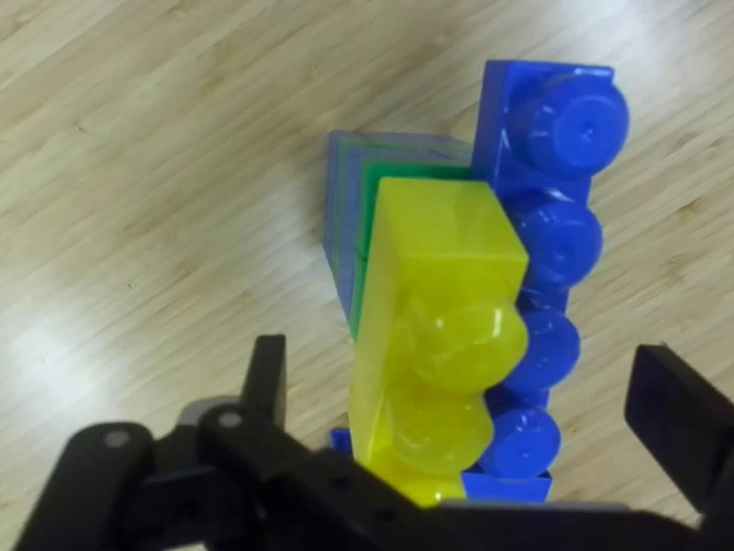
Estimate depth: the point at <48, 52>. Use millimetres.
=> Around 292 mm.
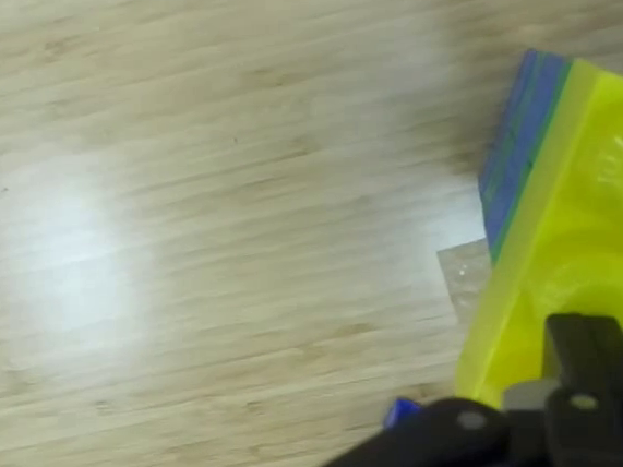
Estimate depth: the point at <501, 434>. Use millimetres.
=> Around 114 mm.
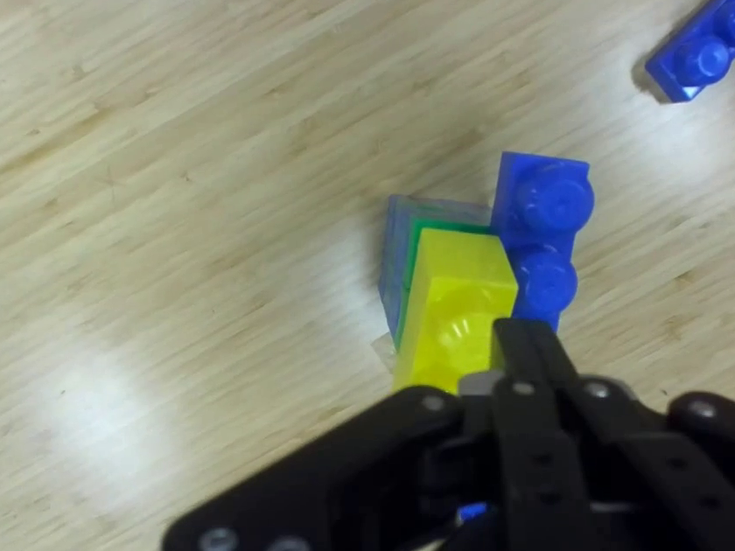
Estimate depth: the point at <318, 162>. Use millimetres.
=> Around 392 mm.
